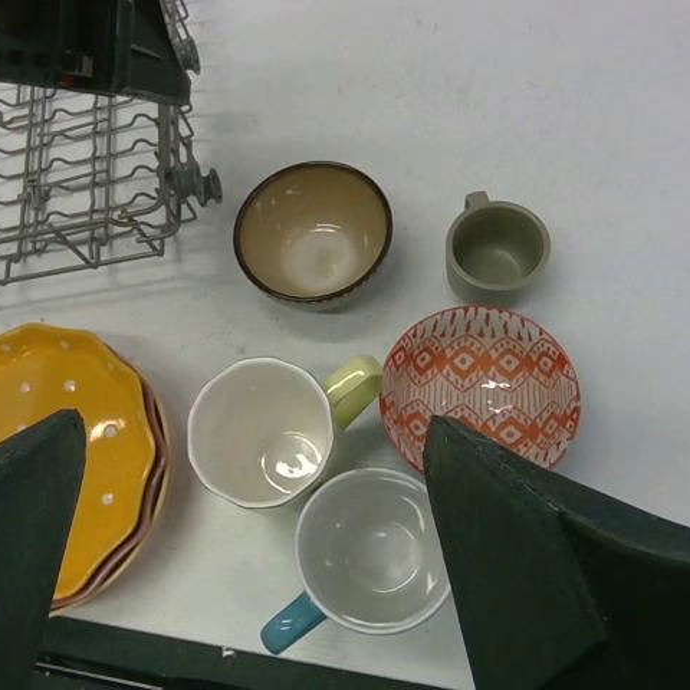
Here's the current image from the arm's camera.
Q: Q: lateral offset of the orange dotted plate at column 477, row 367 from the end effector's fingertips. Measure in millimeters. Number only. Use signs: + is left.
A: -148
Q: How far ahead along the tool axis is the orange dotted plate at column 477, row 367 from the TCP (millimeters)? Number only.
A: 178
